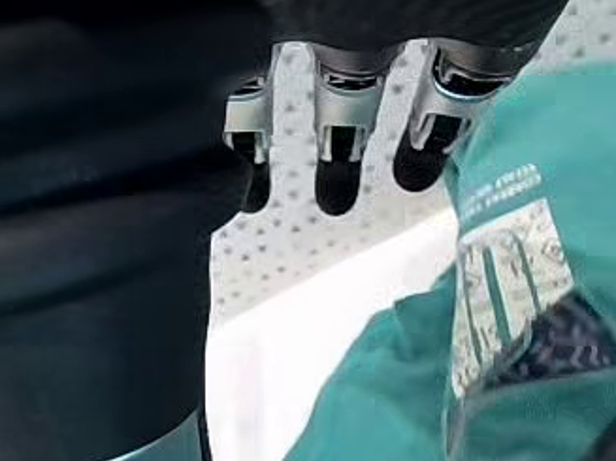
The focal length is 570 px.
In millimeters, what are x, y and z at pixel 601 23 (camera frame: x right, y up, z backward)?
(96, 66, -216)

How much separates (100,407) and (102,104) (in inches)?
1.21

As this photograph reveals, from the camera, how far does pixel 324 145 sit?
161mm

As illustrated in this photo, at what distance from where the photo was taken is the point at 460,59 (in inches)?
4.72

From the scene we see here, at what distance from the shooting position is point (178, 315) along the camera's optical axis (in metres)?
0.060

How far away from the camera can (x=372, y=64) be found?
12.1cm

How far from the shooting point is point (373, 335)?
226mm

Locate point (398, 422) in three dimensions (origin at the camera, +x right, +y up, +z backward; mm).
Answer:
(31, -65, -189)

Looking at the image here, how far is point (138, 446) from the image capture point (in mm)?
59

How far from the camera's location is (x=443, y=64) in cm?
12.7

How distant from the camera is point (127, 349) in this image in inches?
2.24

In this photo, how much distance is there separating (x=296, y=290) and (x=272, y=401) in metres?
0.069

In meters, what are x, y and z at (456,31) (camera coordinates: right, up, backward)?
(0.021, 0.028, -0.092)

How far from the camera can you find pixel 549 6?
0.303ft

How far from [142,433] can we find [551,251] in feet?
0.463

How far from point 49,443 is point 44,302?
0.018 meters
